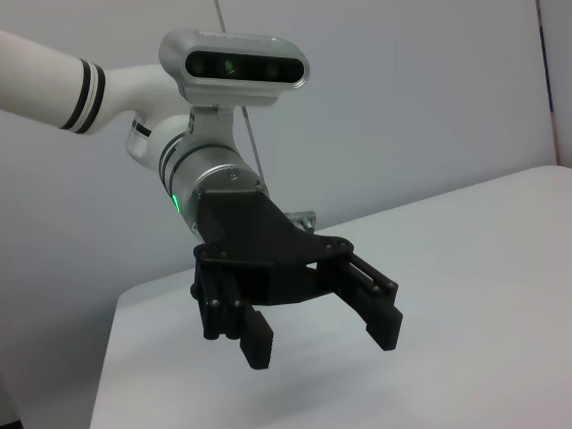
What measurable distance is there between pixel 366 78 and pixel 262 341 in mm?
578

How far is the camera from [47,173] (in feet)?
2.56

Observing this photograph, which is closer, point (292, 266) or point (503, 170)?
point (292, 266)

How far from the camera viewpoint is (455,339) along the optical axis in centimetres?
49.3

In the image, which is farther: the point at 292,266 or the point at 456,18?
the point at 456,18

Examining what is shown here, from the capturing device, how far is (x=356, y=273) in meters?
0.36

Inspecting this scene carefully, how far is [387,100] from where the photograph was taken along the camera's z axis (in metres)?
0.83

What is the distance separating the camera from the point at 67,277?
0.81 meters

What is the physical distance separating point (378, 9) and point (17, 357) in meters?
0.66

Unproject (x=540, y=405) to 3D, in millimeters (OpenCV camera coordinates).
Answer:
(160, 120, 397)

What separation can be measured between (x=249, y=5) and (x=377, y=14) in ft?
0.54

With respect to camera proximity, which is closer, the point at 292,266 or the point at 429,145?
the point at 292,266

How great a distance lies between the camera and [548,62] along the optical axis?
832mm

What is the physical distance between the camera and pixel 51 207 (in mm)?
790

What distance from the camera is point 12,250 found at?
0.80m

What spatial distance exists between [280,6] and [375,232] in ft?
1.01

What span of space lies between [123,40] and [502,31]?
49.2 centimetres

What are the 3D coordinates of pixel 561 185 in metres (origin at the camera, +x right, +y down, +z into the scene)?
(0.342, -0.036, 0.780)

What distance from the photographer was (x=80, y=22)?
2.449ft

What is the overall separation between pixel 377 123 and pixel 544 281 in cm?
35.3

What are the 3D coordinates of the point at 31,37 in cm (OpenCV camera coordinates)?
(-30.4, -21.1, 74.1)
